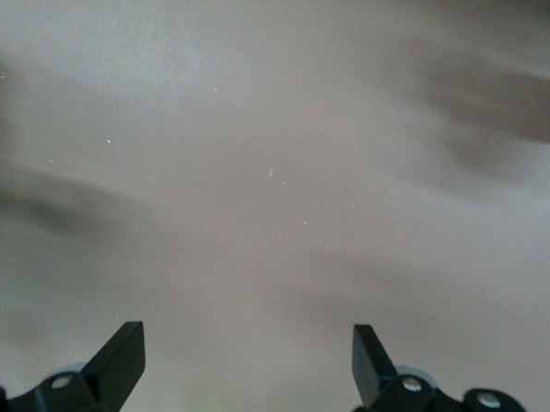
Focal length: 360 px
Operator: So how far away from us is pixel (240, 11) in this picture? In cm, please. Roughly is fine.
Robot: 54 centimetres.
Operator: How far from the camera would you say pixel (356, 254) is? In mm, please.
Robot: 601 millimetres.
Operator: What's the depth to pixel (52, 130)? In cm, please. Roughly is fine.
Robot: 57 centimetres.
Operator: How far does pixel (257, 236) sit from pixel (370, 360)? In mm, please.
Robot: 480 millimetres.
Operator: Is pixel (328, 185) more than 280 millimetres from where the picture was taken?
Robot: Yes.
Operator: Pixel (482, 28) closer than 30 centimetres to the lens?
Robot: No.
